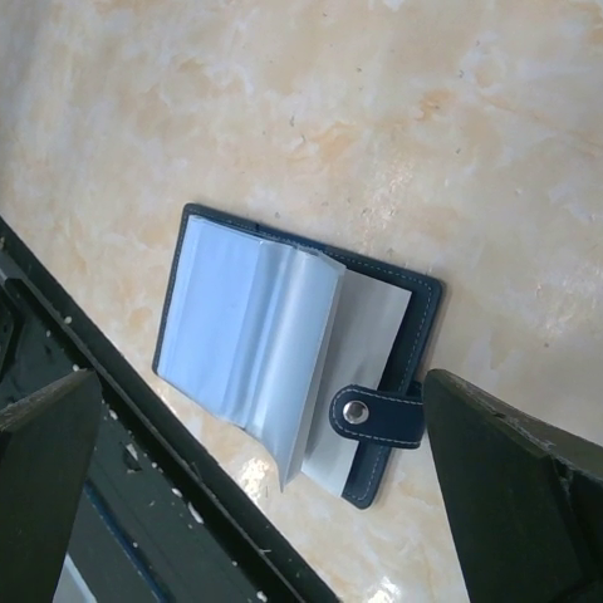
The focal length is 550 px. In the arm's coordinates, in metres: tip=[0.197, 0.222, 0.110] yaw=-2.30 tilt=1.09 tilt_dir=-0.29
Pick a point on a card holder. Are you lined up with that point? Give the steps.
Card holder: pixel (376, 415)
Spot straight below the gripper: (407, 367)
Error right in the picture ≈ -0.003 m
Error up in the picture ≈ -0.018 m
Picture right, in the arm's axes = (cos(yaw), sin(yaw)) = (cos(-2.30), sin(-2.30)) = (-0.666, -0.746)
Picture up, in the arm's axes = (-sin(yaw), cos(yaw)) = (0.746, -0.666)
Move = error right × picture right + error up × picture up = -0.003 × (-0.666, -0.746) + (-0.018) × (0.746, -0.666) = (-0.011, 0.014) m
New position = tip + move = (0.197, 0.222) + (-0.011, 0.014) = (0.186, 0.236) m
Length of the move = √((-0.011)² + 0.014²) = 0.018 m
Lined up (within 0.02 m)? 0.018 < 0.02, so yes
